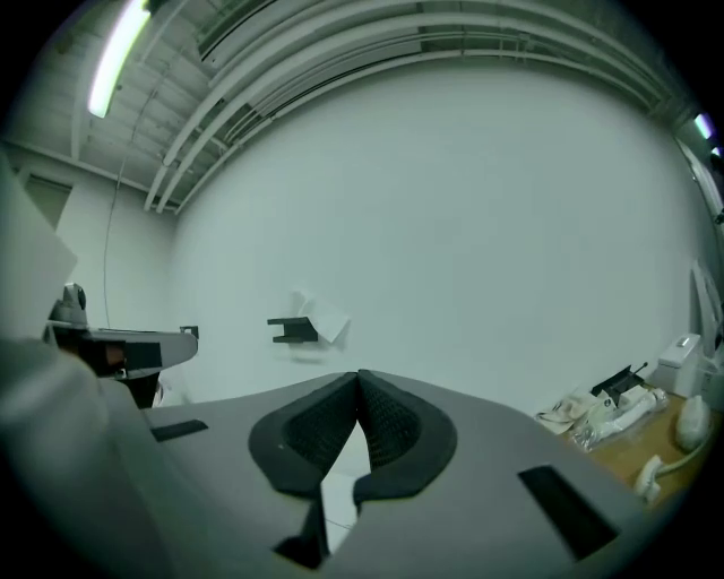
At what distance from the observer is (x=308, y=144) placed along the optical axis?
76.0 centimetres

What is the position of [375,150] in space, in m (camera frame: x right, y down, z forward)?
(0.062, -0.578, 0.618)

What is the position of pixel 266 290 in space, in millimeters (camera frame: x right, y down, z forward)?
(-432, 16, 730)

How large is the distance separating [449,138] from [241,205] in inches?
46.18

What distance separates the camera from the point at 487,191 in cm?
46.3

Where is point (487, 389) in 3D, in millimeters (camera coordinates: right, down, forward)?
(392, 320, 413)

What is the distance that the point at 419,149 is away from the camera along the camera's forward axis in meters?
0.55

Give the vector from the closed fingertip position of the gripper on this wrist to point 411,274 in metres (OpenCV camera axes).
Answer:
(0.167, -0.092, 0.423)

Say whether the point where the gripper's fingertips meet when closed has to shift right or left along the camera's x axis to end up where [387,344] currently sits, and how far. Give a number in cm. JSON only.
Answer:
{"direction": "right", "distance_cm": 9.4}

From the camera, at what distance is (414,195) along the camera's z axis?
1.796ft

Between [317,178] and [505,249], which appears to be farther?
[317,178]

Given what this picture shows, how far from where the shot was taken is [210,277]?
3.075 feet

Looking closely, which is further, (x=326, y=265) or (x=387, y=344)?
(x=326, y=265)

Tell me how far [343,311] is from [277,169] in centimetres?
89.5

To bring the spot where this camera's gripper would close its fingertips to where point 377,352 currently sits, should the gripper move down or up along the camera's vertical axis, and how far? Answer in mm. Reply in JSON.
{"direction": "down", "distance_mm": 163}

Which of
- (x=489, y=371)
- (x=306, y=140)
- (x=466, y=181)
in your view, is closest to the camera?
(x=489, y=371)

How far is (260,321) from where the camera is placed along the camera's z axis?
728 mm

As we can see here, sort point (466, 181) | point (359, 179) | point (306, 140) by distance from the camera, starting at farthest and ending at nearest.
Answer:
point (306, 140) → point (359, 179) → point (466, 181)

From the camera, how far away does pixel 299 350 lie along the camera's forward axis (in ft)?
2.11

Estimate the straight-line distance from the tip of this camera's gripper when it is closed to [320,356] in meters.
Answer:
0.56

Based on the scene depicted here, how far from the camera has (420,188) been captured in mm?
543

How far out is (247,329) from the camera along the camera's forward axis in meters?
0.76

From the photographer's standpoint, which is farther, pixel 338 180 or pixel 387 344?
pixel 338 180

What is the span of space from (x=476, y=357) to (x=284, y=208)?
0.98 meters

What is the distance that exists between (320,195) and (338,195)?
9.2 cm

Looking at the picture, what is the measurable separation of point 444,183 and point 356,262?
421mm

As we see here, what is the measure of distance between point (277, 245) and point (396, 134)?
73.2cm
